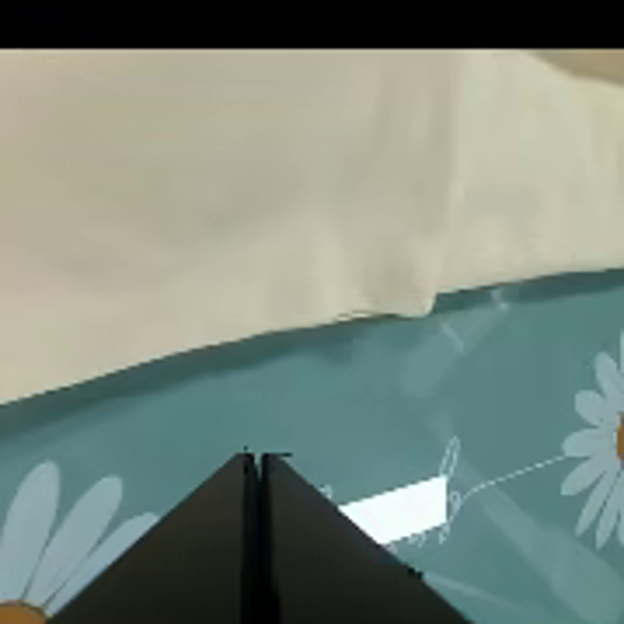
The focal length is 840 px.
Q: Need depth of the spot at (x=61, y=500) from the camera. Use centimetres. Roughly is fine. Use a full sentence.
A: In this image, the depth of the spot at (x=61, y=500) is roughly 24 centimetres.
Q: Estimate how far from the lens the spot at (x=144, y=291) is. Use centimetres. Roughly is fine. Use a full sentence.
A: From where the picture was taken, the spot at (x=144, y=291) is about 24 centimetres away.
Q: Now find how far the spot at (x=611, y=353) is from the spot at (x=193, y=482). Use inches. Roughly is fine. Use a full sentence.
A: The real-world distance between the spot at (x=193, y=482) and the spot at (x=611, y=353) is approximately 9 inches.
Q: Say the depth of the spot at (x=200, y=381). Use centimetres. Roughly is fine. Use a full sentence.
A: The camera sees the spot at (x=200, y=381) at a depth of 26 centimetres.
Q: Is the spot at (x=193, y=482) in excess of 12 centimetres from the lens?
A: yep
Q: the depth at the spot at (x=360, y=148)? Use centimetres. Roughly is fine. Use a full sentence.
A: The distance between the lens and the spot at (x=360, y=148) is 28 centimetres.
